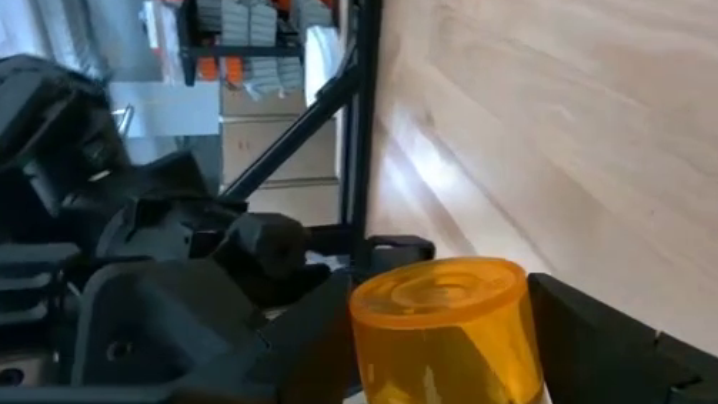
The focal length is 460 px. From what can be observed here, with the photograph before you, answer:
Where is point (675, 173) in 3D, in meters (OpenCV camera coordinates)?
(0.115, -0.010, 0.159)

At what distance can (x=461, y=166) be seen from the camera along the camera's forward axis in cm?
32.7

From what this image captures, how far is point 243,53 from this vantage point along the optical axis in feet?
7.642

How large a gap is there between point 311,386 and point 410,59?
1.216ft

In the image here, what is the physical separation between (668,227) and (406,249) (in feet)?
0.327

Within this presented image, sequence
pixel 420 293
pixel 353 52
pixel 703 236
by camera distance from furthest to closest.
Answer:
pixel 353 52
pixel 703 236
pixel 420 293

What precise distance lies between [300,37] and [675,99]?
2.523 m

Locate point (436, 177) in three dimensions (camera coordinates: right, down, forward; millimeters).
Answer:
(63, -20, 373)

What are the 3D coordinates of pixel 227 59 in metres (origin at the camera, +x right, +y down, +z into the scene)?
(-0.645, -0.705, 2.343)

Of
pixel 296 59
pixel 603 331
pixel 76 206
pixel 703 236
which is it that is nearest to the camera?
pixel 603 331

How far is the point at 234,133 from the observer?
340.3cm

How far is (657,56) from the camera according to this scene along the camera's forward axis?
0.162 meters

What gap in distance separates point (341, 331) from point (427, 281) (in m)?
0.024

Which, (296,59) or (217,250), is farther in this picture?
(296,59)

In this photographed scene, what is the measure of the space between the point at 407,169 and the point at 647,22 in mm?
286

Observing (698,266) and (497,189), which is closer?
(698,266)

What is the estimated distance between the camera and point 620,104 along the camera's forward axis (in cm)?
18.1

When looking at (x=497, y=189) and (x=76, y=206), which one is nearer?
(x=76, y=206)

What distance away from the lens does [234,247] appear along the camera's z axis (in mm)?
163

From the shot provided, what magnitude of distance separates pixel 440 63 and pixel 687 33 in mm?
208

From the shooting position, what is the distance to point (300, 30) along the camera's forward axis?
252.4 cm

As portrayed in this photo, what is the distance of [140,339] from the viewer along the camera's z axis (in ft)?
0.361

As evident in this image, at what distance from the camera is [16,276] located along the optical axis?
0.372ft
